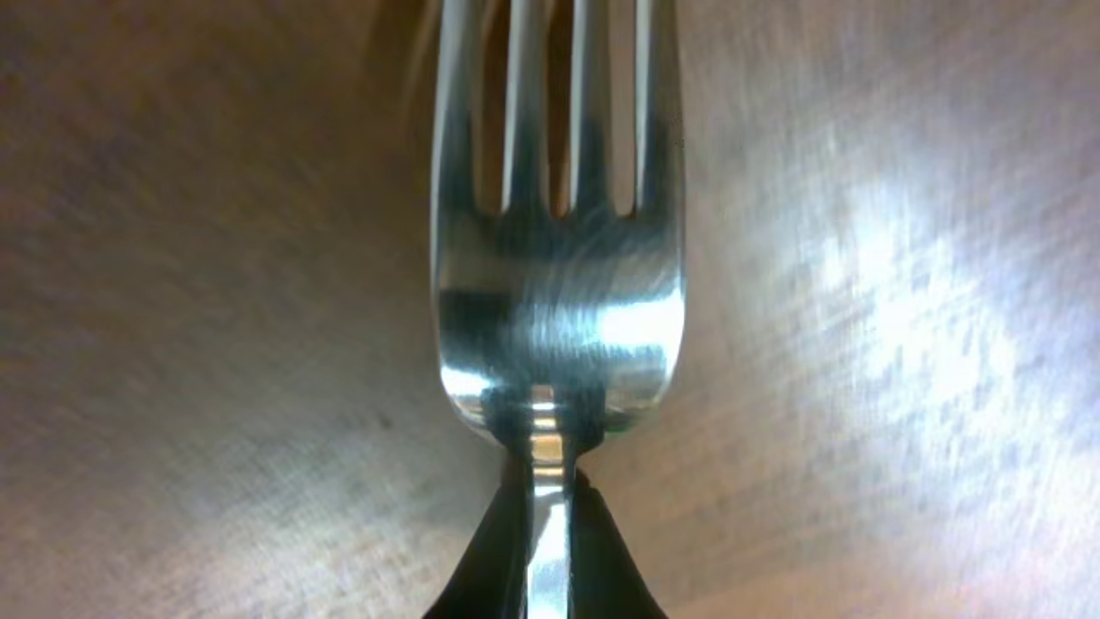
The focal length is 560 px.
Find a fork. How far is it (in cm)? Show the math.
Location: (556, 284)
Edge pixels: (433, 308), (683, 308)
Size in the image = 683 - 433 = 250 px
Real size ~ 3.0 cm
Distance = focal length * real size / size in the image = 560 * 3.0 / 250 = 6.7 cm
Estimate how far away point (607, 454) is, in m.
0.090
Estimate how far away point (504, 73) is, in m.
0.060
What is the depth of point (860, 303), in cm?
7.8
